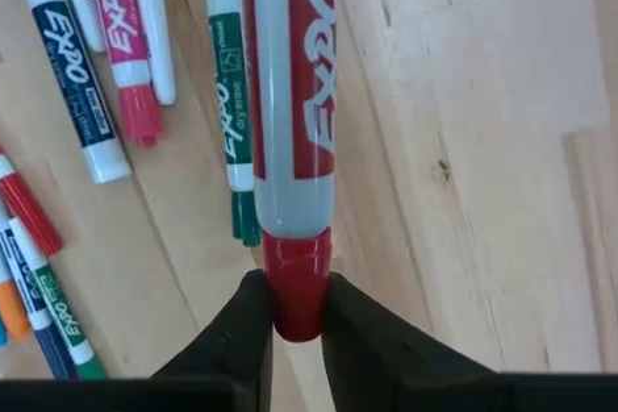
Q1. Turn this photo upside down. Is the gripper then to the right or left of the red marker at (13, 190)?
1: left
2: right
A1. 1

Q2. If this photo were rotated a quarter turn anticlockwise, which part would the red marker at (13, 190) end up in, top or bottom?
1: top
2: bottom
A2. 2

